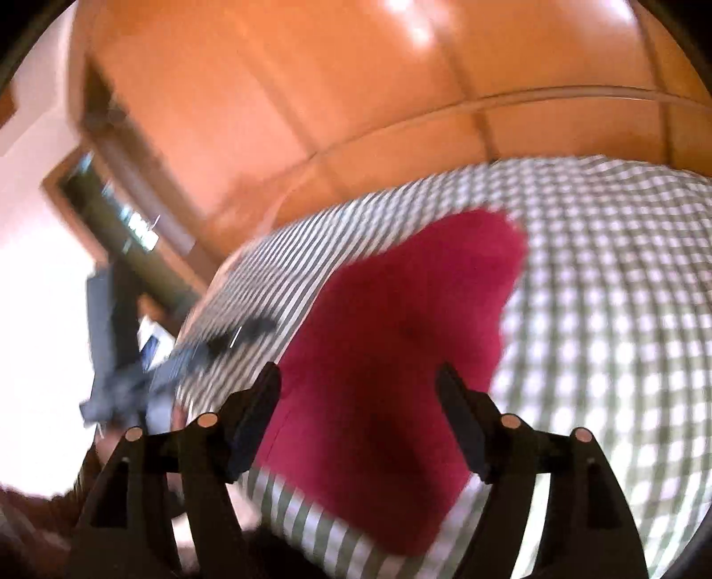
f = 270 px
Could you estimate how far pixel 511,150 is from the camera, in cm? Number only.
38.8

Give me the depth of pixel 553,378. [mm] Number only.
145

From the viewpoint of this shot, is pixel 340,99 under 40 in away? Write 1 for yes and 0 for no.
1

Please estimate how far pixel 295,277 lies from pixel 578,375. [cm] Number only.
39.5

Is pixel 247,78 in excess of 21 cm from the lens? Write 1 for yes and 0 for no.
1

